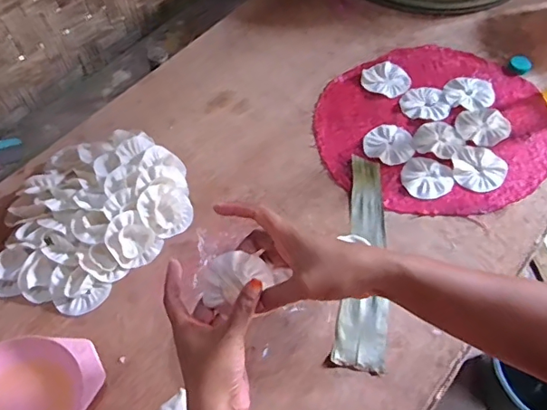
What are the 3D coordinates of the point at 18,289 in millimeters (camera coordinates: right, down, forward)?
(-325, 108, 640)

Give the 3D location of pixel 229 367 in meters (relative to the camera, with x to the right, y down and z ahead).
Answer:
(-0.037, 0.137, 0.421)

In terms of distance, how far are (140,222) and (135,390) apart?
0.21m

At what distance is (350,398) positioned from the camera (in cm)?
55.7

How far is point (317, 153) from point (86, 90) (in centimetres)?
49.7

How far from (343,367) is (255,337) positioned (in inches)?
4.33

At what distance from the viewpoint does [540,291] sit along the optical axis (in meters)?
0.44

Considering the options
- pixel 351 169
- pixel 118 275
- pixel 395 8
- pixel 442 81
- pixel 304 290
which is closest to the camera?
pixel 304 290

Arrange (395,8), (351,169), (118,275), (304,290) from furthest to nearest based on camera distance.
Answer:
(395,8), (351,169), (118,275), (304,290)

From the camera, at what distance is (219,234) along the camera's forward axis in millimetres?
672

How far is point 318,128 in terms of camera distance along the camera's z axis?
799 millimetres

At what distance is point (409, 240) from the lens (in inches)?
26.85

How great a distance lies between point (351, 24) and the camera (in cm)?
92.2

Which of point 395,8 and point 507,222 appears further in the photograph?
point 395,8

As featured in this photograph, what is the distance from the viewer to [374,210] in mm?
707

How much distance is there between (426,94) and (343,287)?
496mm

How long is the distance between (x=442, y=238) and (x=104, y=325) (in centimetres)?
44.6

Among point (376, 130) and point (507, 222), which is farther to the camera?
point (376, 130)

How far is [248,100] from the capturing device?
0.84m

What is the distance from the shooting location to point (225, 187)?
728 millimetres

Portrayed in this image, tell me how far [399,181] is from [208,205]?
0.27m

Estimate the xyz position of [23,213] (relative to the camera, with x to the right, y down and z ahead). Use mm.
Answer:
(-340, 12, 689)
